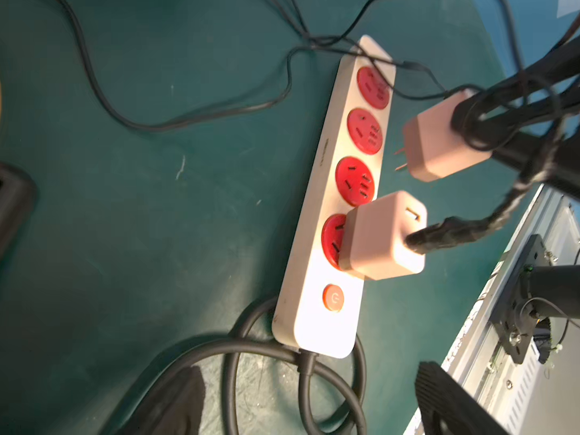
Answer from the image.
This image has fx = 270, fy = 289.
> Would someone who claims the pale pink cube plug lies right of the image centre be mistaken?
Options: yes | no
no
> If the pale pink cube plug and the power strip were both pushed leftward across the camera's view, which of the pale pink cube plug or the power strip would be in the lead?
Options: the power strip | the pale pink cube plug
the power strip
